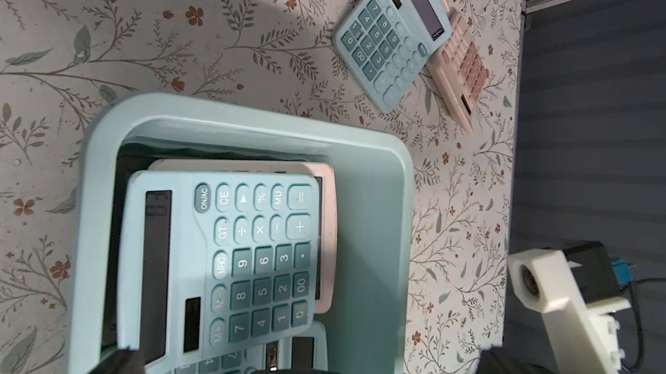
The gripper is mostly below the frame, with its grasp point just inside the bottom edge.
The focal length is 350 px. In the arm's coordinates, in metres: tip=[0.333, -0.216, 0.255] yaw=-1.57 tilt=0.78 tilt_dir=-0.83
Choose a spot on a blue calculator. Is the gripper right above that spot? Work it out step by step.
Blue calculator: pixel (395, 28)
Where the gripper would land: (162, 259)
Error right in the image ~ 0.284 m
Error up in the image ~ 0.215 m
Image right, in the arm's axes = (cos(yaw), sin(yaw)) = (cos(-1.57), sin(-1.57)) = (0.001, -1.000)
Image up, in the arm's axes = (-sin(yaw), cos(yaw)) = (1.000, 0.001)
Move = error right * image right + error up * image up = 0.284 * (0.001, -1.000) + 0.215 * (1.000, 0.001) = (0.215, -0.284) m
New position = tip + move = (0.333, -0.216) + (0.215, -0.284) = (0.548, -0.500) m
Length of the move = sqrt(0.215**2 + (-0.284)**2) = 0.356 m
Lined up (within 0.02 m)? 0.356 >= 0.02, so no
